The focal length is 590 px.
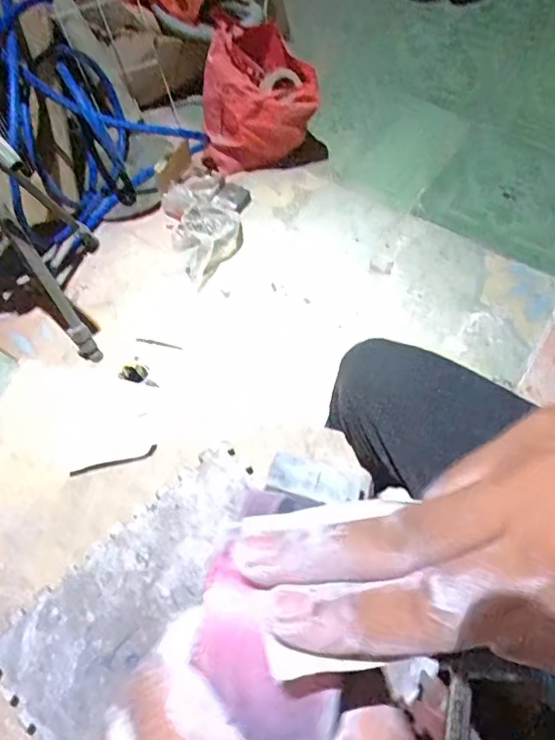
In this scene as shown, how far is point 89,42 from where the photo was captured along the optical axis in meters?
1.35

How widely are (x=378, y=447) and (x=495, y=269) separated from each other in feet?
2.69

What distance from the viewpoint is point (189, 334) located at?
120.5 cm

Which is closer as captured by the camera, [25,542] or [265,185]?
[25,542]

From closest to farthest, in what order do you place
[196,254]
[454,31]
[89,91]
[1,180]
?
[1,180]
[196,254]
[89,91]
[454,31]

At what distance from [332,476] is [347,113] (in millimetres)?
1162

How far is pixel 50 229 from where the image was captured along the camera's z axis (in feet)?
4.08

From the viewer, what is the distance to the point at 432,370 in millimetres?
577

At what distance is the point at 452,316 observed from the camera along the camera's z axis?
1206 mm

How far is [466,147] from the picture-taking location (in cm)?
139.5

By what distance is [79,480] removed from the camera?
644mm

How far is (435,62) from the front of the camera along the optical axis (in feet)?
5.79

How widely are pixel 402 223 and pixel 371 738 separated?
128.1 cm

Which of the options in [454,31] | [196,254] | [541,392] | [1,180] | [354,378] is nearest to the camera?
[354,378]

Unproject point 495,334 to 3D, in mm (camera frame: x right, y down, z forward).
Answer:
(439, -72, 1185)

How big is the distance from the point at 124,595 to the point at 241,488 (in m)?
0.15

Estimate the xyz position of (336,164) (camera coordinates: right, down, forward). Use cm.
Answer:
(14.6, -51.0, 145.6)

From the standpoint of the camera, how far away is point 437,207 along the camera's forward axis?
1374 millimetres

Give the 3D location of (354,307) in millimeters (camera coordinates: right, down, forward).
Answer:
(161, -132, 1232)

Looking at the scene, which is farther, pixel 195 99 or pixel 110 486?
pixel 195 99

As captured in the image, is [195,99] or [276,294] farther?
[195,99]

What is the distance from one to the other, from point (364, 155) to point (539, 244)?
0.47 m

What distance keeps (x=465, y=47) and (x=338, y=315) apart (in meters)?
0.97
